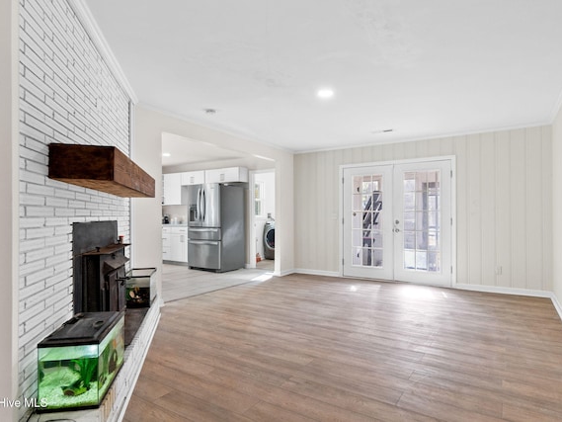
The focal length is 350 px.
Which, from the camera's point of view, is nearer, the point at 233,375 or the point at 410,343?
the point at 233,375

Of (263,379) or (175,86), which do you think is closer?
(263,379)

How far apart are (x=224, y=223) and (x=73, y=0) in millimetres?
5253

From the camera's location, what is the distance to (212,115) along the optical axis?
4443mm

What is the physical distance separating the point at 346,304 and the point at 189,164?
543 centimetres

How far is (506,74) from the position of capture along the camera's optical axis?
127 inches

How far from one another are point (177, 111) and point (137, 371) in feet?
9.75

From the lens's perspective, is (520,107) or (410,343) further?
(520,107)

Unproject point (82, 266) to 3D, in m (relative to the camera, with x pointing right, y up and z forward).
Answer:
(-1.27, -0.35, 2.22)

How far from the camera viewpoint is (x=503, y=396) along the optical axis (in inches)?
87.2

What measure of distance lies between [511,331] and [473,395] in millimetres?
1580

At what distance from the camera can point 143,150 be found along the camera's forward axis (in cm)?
399

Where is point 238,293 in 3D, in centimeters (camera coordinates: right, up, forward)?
(-62, -120, 514)

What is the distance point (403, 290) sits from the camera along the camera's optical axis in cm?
533

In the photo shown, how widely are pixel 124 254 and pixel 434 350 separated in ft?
9.51

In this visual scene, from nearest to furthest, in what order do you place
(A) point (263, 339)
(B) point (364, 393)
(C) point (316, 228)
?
(B) point (364, 393) < (A) point (263, 339) < (C) point (316, 228)

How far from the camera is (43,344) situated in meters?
1.55

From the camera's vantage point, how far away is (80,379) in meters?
1.59

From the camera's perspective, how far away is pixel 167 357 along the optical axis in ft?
9.13

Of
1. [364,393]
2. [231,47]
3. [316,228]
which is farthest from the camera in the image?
[316,228]

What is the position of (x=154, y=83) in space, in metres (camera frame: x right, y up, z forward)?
(-1.23, 1.24, 3.40)

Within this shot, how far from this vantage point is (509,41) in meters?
2.61

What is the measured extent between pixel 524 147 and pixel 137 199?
17.1 feet
